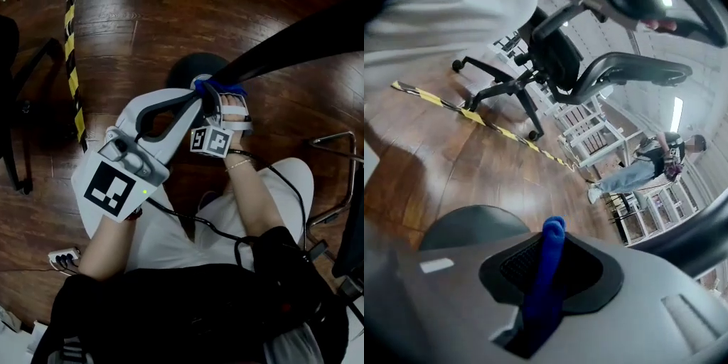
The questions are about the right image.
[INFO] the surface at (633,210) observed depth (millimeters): 2041
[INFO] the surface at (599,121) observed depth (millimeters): 1625
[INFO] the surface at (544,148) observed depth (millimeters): 762
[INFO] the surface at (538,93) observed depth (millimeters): 1994
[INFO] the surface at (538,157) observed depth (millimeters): 614
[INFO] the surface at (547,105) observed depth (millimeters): 2145
